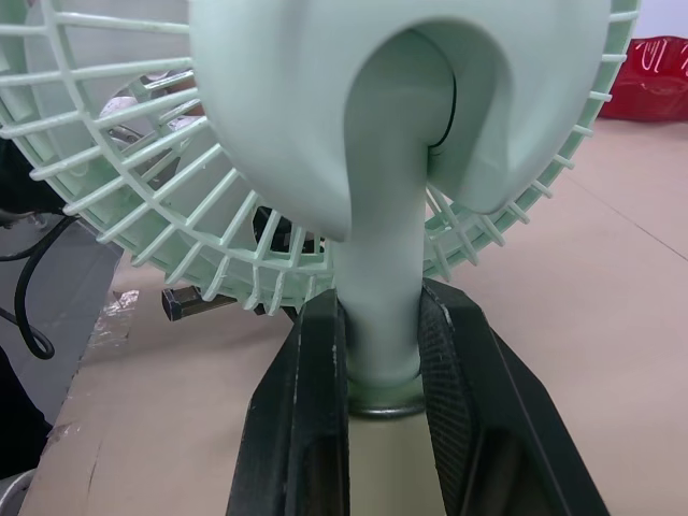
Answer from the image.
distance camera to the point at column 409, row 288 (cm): 8
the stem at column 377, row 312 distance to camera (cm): 8
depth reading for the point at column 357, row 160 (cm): 6
